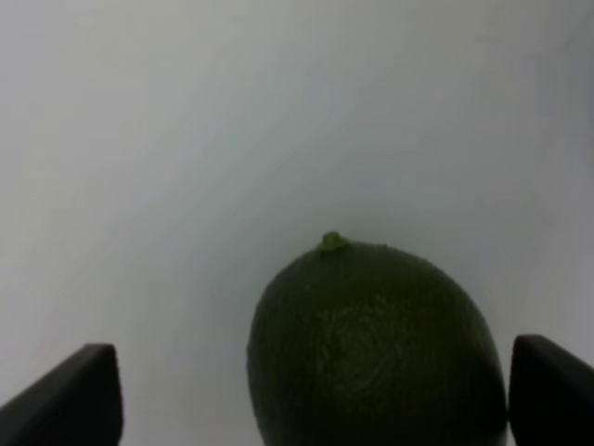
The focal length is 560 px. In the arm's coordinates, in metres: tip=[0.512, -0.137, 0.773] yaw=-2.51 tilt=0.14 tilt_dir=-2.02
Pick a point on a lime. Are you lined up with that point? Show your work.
Lime: pixel (372, 345)
Going straight down, the gripper lands at: (319, 371)
Offset right in the image ~ 0.008 m
Offset up in the image ~ 0.014 m
Image right, in the arm's axes = (cos(yaw), sin(yaw)) = (cos(-2.51), sin(-2.51)) = (-0.807, -0.590)
Image up, in the arm's axes = (-sin(yaw), cos(yaw)) = (0.590, -0.807)
Move = offset right * image right + offset up * image up = 0.008 * (-0.807, -0.590) + 0.014 * (0.590, -0.807) = (0.002, -0.016) m
Goal = tip + move = (0.512, -0.137) + (0.002, -0.016) = (0.514, -0.153) m
Distance to move = sqrt(0.002**2 + (-0.016)**2) = 0.016 m
Lined up (within 0.02 m)? 0.016 < 0.02, so yes
